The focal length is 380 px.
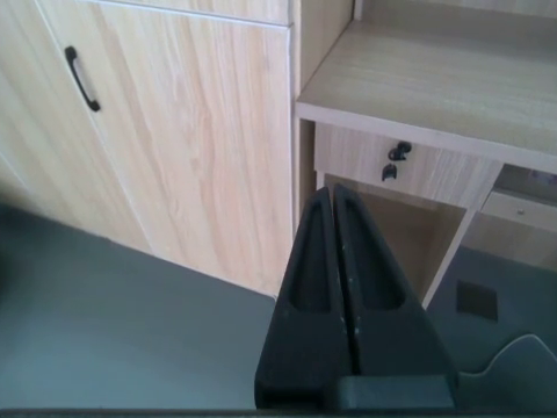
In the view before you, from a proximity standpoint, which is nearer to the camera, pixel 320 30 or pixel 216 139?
pixel 320 30

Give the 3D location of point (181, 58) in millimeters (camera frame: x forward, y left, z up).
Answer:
(603, 146, 228)

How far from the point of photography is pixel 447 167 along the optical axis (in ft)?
1.885

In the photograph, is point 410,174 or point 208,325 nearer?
point 410,174

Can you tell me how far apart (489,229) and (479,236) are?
4.1 cm

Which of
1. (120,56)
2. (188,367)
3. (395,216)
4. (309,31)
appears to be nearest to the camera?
(309,31)

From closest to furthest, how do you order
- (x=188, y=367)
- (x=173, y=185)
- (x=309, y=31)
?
(x=309, y=31)
(x=173, y=185)
(x=188, y=367)

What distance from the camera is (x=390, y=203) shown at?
1154mm

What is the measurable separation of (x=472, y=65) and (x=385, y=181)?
0.800 feet

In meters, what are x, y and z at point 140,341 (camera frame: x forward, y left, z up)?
(1.014, 0.355, -0.347)

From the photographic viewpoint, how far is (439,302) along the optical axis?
108.7cm

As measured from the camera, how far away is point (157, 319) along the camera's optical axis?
1052 millimetres

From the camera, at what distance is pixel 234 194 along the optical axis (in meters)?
0.785

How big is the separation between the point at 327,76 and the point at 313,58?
3.7 cm

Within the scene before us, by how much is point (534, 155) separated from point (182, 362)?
874mm

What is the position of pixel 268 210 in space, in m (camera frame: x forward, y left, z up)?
(0.784, 0.018, -0.006)

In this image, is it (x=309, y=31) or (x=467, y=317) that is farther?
(x=467, y=317)

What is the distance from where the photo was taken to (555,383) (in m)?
0.945

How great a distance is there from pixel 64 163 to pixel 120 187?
14.7cm

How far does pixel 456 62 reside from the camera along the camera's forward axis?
65.0 cm

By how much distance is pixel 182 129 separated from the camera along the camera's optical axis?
710 mm

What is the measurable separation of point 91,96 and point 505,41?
0.767 m

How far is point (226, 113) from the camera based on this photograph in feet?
2.110
